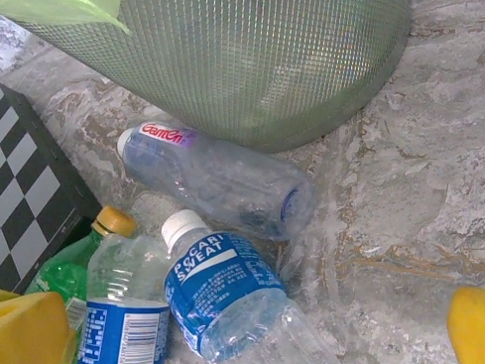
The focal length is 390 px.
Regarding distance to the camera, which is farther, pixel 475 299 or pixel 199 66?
pixel 199 66

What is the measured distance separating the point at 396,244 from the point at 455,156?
0.06m

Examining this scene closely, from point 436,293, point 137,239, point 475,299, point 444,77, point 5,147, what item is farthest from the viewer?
point 5,147

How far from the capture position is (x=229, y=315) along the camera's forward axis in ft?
0.68

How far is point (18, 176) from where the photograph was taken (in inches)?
16.36

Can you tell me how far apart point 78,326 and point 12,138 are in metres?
0.29

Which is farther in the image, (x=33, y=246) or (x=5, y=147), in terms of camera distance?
(x=5, y=147)

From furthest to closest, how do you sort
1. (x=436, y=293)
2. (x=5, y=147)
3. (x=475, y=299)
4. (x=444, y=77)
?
(x=5, y=147), (x=444, y=77), (x=436, y=293), (x=475, y=299)

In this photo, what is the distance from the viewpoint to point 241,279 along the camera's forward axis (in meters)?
0.22

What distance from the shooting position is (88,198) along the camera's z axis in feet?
1.26

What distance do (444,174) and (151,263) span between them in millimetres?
199

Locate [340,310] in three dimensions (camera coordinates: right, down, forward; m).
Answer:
(0.059, 0.078, 0.235)

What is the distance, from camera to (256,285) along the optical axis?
0.720 ft

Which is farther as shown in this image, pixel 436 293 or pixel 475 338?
pixel 436 293

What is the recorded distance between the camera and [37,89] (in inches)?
22.13

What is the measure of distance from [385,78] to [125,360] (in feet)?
0.83

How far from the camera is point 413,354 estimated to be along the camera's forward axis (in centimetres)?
20.7

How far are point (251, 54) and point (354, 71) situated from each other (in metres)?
0.08

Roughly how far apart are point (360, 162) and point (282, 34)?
0.11 meters

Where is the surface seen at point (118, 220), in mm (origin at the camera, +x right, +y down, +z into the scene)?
(-95, 30, 302)

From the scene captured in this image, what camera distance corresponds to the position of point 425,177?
0.768ft

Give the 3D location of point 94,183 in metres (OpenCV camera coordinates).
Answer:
(-0.156, 0.001, 0.411)

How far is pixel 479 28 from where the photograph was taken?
247 millimetres
